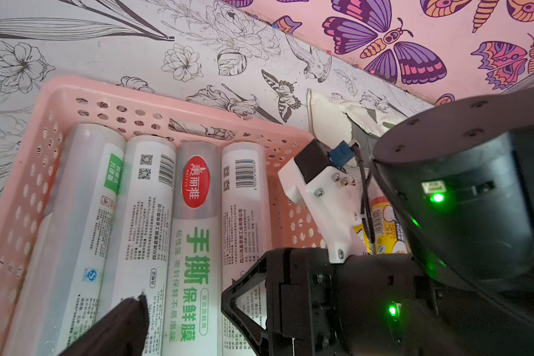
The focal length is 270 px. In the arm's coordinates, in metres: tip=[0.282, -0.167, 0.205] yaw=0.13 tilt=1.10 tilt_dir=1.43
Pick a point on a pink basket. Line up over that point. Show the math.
Pink basket: pixel (39, 184)
Going straight down, the gripper lands at: (187, 331)
Offset right in the image ≈ -0.122 m
Offset up in the image ≈ 0.087 m
Image right, in the arm's axes = (cos(yaw), sin(yaw)) = (cos(0.13), sin(0.13)) = (0.992, 0.130)
Image up, in the arm's axes = (-sin(yaw), cos(yaw)) = (-0.130, 0.992)
Move = offset right * image right + offset up * image up = -0.122 * (0.992, 0.130) + 0.087 * (-0.130, 0.992) = (-0.132, 0.070) m
New position = tip + move = (0.282, -0.167) + (-0.132, 0.070) = (0.150, -0.097) m
Distance to move = sqrt((-0.132)^2 + 0.070^2) = 0.149 m
Lined up to begin with (within 0.02 m)? 0.149 >= 0.02, so no
